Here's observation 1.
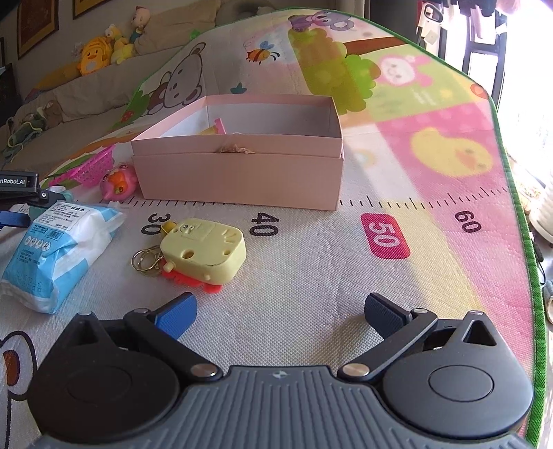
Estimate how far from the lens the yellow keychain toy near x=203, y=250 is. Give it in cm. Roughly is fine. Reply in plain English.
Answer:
The depth is 15 cm.
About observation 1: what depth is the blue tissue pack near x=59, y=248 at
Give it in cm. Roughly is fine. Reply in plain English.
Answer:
14 cm from the camera.
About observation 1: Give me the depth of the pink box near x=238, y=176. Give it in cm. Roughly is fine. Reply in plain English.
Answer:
The depth is 22 cm.
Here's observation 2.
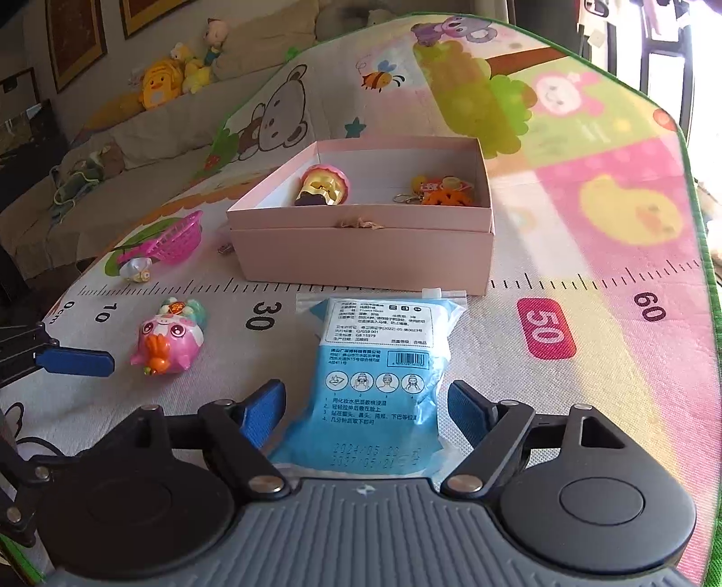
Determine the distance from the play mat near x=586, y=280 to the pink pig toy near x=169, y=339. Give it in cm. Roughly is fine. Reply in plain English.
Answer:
Looks like 31 cm.
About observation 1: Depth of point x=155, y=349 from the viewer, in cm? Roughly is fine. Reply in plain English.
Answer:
Depth: 6 cm.
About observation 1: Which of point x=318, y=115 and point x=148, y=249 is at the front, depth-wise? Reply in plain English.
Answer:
Point x=148, y=249, I think.
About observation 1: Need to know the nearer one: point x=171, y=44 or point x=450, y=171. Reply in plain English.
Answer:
Point x=450, y=171, by the look of it.
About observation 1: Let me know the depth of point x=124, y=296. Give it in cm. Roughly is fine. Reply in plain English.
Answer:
16 cm or so.
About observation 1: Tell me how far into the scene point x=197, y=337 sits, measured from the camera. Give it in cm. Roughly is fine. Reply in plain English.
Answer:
About 14 cm from the camera.
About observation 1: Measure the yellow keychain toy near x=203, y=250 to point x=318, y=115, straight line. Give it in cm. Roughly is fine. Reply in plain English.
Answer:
It comes to 28 cm.
